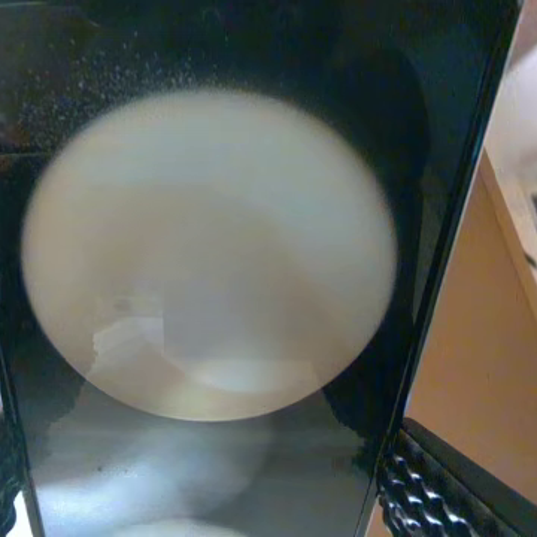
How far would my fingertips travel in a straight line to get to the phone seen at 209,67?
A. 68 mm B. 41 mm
A.

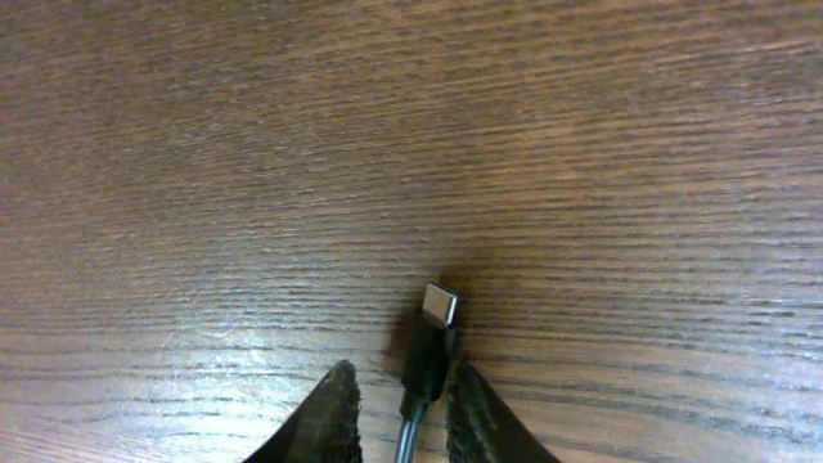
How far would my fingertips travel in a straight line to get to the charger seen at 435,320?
16 mm

